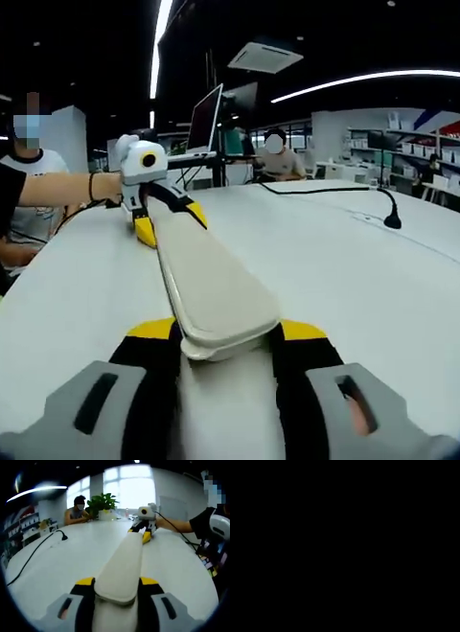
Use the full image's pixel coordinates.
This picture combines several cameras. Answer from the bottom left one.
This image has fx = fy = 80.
* **estimated depth of the white tabletop at column 64, row 564:** 16.0 centimeters
* **the long cream cutlery case at column 122, row 564 depth (from camera):** 11.7 centimeters
* **the long cream cutlery case at column 122, row 564–the surface at column 62, row 517 distance:** 474.7 centimeters
